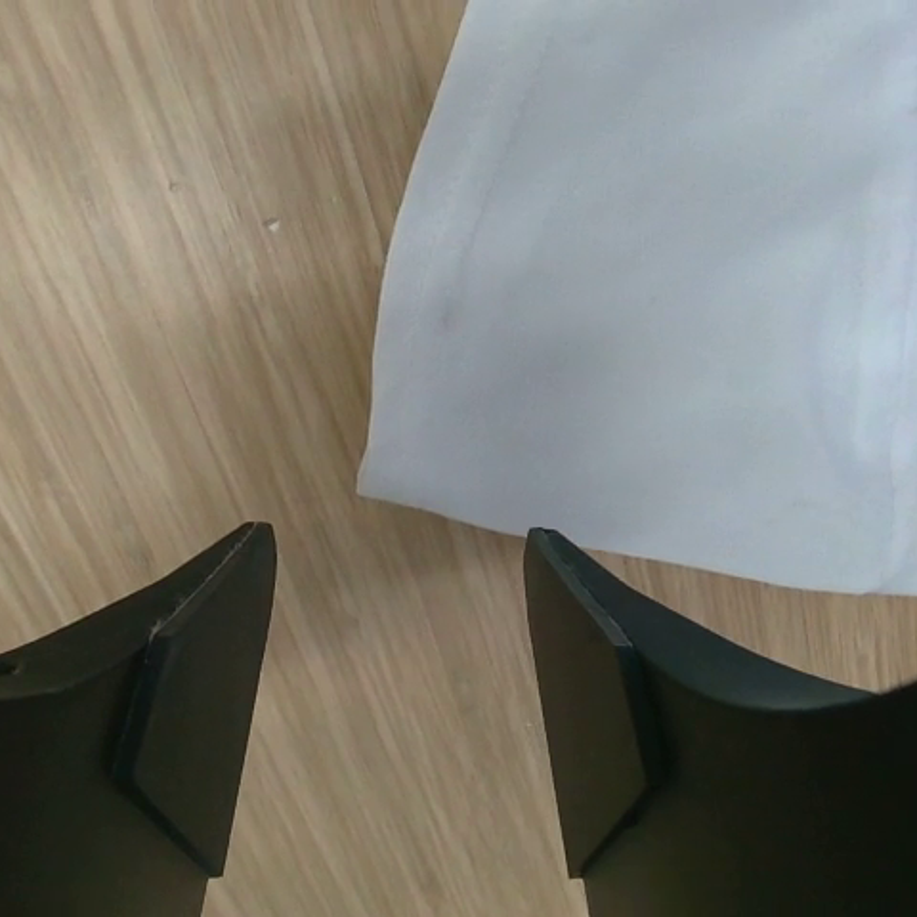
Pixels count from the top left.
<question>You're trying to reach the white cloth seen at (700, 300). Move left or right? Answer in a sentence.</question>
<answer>I'm going with right.</answer>
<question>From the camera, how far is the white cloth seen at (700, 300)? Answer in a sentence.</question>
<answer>The camera is 168 mm from the white cloth seen at (700, 300).</answer>
